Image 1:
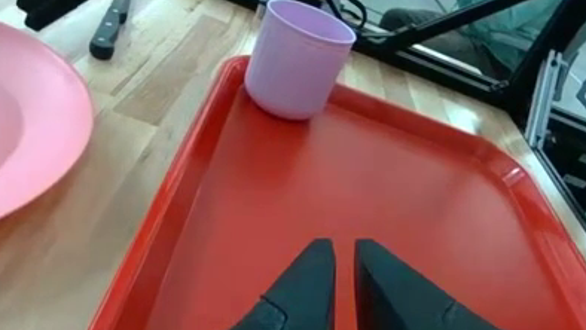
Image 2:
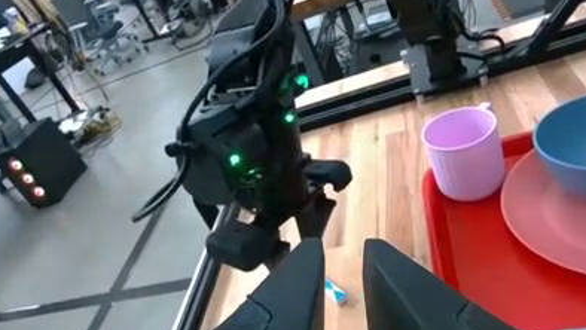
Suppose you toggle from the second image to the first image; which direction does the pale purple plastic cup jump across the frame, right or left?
left
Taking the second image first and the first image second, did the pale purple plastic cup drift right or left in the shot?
left
